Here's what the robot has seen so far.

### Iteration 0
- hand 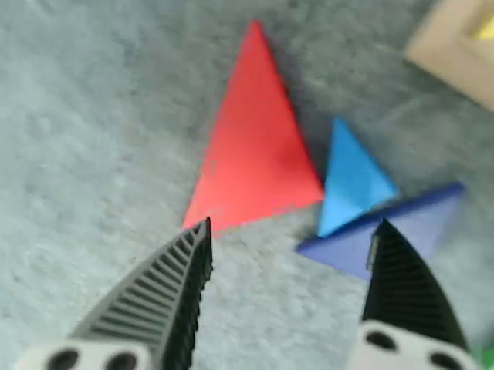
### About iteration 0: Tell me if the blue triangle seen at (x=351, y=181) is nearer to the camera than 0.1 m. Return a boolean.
false


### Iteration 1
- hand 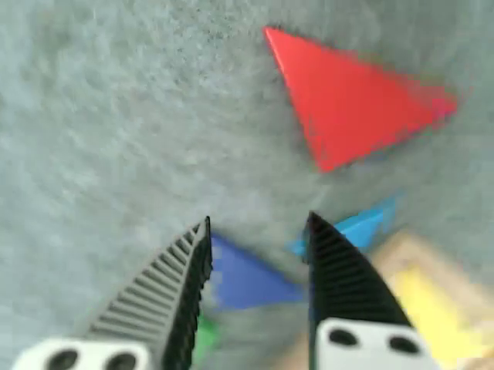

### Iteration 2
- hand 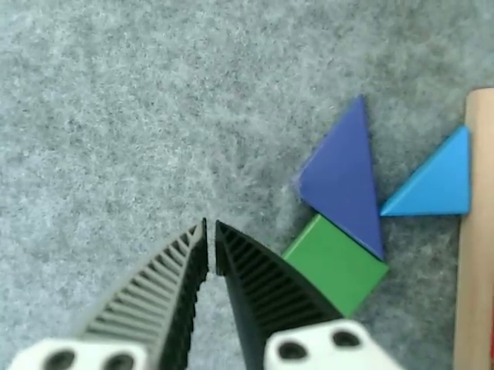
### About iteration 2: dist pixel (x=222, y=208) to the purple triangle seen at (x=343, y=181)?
about 0.052 m

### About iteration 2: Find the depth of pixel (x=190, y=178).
about 0.154 m

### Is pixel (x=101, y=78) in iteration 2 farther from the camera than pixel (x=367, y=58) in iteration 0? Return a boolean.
true

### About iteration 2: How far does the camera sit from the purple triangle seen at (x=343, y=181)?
about 0.138 m

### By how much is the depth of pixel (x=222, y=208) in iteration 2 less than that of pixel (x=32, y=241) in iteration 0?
0.056 m

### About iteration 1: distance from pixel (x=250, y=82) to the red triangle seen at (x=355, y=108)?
about 0.049 m

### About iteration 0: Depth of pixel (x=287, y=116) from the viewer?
about 0.136 m

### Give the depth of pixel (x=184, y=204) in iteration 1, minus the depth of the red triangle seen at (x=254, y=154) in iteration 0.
0.029 m

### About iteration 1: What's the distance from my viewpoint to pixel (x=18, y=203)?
about 0.164 m

